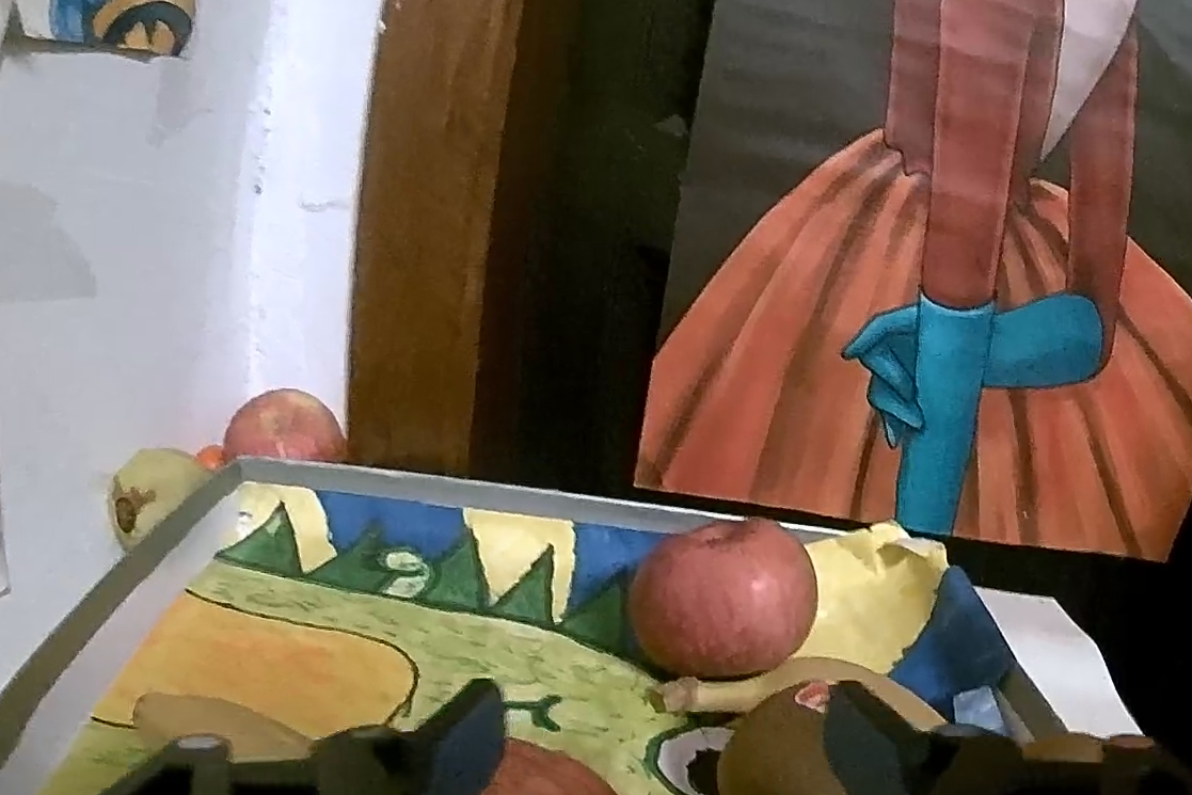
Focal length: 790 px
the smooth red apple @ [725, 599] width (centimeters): 7
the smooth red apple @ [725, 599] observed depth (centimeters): 28
